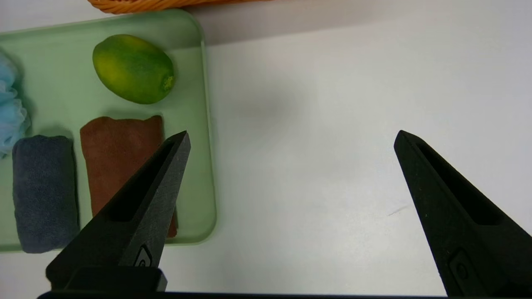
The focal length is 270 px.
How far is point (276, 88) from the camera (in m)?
0.32
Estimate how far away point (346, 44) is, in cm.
31.2
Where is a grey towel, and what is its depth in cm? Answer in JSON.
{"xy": [43, 154], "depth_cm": 28.7}
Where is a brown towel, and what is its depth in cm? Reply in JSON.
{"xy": [121, 141], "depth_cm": 27.4}
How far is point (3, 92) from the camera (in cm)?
30.2
